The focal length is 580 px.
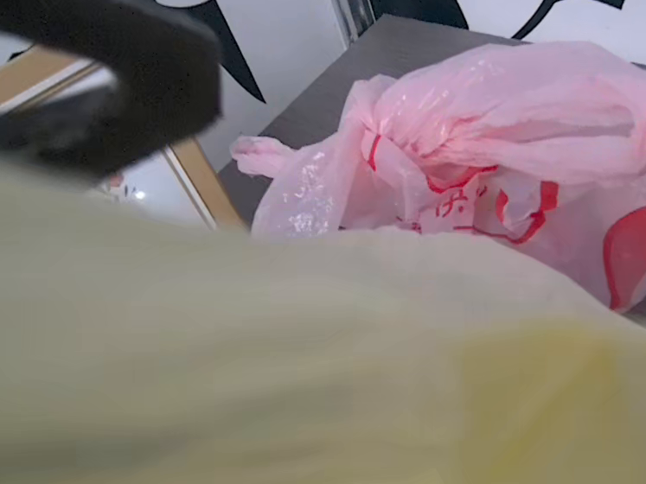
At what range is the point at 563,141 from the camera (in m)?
0.24

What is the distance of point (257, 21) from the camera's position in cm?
63.8

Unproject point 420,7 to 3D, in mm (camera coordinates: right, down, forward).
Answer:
(107, -225, 636)

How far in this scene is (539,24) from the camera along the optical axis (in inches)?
21.13

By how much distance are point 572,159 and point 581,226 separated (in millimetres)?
33

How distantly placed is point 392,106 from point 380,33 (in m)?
0.41

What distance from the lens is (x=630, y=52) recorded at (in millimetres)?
482

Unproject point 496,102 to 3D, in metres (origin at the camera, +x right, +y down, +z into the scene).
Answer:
(0.077, -0.056, 0.254)

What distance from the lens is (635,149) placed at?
231mm

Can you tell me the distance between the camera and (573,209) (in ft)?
0.83

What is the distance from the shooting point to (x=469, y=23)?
598 mm

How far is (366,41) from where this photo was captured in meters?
0.66

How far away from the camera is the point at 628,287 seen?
25.5 cm

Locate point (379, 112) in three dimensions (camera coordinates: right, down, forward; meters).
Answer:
(0.029, -0.056, 0.289)
